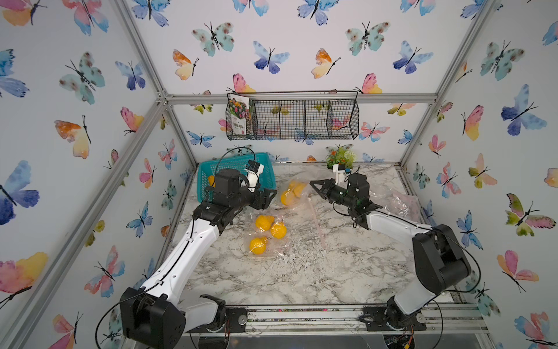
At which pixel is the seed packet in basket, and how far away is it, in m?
(239, 110), 0.908 m
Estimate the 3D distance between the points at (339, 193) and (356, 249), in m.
0.309
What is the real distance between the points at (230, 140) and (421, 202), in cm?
99.4
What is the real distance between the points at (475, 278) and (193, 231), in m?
0.962
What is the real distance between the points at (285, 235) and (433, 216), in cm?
69.7
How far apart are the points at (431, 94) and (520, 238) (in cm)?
63.7
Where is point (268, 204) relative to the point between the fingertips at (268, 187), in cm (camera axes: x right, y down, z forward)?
0.5, 5.2, -7.3
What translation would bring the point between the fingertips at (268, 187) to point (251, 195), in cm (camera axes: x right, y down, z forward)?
-4.4, 2.3, -10.1
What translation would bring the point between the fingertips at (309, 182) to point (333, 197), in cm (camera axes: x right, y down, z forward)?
7.5, 5.4, -7.7
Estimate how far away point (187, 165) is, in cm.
121.6
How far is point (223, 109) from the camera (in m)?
0.904
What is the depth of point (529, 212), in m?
0.602
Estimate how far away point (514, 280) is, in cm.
64.4
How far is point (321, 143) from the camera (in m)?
1.203
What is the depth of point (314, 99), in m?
0.937
